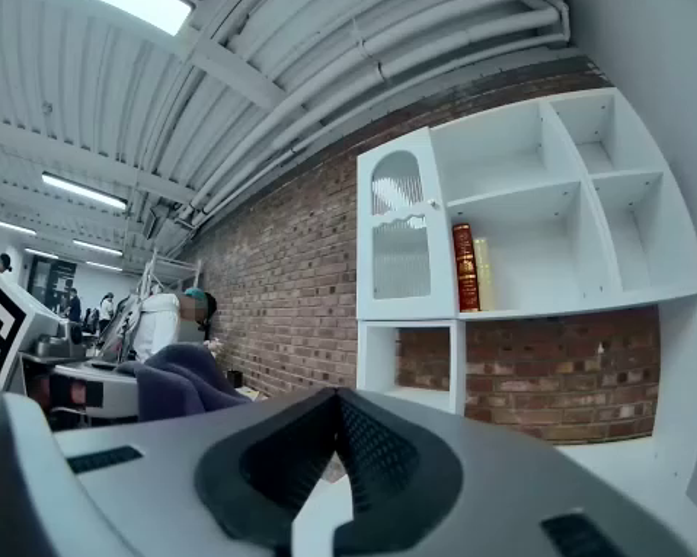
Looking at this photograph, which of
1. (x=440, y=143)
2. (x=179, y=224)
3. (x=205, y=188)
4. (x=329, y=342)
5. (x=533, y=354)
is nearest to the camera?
(x=533, y=354)

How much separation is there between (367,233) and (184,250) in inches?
168.94

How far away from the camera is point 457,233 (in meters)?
0.632

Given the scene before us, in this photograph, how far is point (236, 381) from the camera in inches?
59.66

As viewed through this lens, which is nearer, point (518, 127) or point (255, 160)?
point (518, 127)

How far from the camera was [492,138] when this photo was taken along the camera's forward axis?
64.1cm

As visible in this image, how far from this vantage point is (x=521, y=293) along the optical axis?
2.052 feet

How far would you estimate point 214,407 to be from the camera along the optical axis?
15.8cm

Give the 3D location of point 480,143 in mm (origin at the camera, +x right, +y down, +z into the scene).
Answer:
(489, -499, 671)

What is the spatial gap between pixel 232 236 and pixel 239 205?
376 millimetres

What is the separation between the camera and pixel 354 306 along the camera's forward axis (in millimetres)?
1097

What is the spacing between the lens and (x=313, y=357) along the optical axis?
1.182 metres

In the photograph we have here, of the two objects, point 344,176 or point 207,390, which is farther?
point 344,176

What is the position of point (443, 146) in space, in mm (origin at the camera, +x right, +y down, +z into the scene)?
(353, -493, 715)

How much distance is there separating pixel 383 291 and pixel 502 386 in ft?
1.830

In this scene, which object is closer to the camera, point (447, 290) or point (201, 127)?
point (447, 290)

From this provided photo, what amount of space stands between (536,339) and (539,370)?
0.106m

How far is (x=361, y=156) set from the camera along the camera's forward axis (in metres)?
0.824

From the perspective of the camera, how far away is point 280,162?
1.611m

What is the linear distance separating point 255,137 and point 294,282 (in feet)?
3.638

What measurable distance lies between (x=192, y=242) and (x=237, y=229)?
1856mm

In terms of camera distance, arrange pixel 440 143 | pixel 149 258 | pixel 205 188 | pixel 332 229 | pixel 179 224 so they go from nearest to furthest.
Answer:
pixel 440 143 → pixel 332 229 → pixel 205 188 → pixel 179 224 → pixel 149 258

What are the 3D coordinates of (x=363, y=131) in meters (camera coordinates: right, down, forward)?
(0.103, -0.995, 1.332)
